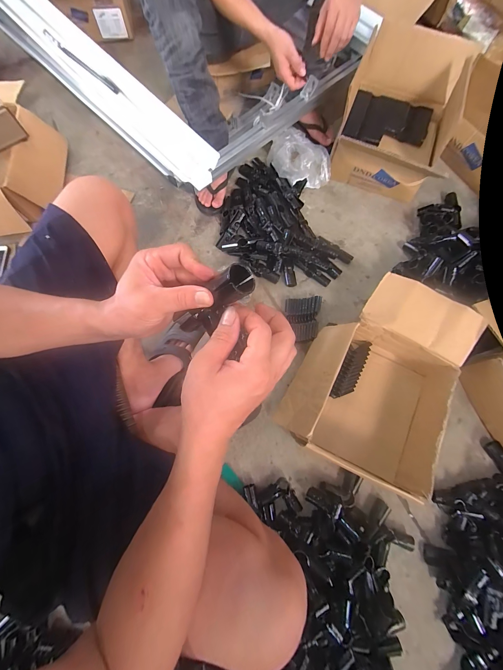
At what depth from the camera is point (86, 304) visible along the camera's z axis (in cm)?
30.6

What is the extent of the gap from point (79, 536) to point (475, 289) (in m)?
1.056

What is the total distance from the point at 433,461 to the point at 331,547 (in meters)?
0.302

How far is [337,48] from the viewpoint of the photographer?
67.1cm

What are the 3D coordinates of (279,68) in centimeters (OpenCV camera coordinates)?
(7.4, -72.1, 71.3)

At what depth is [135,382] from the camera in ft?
1.908

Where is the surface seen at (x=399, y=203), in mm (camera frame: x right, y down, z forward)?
(534, -476, 953)

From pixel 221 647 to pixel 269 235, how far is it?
33.66 inches

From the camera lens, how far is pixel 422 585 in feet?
2.173

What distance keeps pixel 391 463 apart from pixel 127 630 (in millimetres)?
719

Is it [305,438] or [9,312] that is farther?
[305,438]

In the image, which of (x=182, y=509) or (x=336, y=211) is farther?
(x=336, y=211)

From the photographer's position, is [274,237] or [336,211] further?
[336,211]

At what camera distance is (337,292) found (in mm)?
846

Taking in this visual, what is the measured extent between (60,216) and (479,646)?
1308 millimetres

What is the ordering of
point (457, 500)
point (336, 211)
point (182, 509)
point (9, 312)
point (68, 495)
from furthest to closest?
point (336, 211), point (457, 500), point (68, 495), point (9, 312), point (182, 509)

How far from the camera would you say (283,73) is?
715 millimetres

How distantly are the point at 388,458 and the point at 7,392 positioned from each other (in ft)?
2.850

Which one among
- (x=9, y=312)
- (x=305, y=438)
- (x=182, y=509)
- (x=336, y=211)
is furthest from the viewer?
(x=336, y=211)

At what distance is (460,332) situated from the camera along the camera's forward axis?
648 mm

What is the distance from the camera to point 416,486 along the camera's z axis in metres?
0.600

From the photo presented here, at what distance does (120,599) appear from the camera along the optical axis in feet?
0.823

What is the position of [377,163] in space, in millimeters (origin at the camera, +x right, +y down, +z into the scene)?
(397, -542, 834)
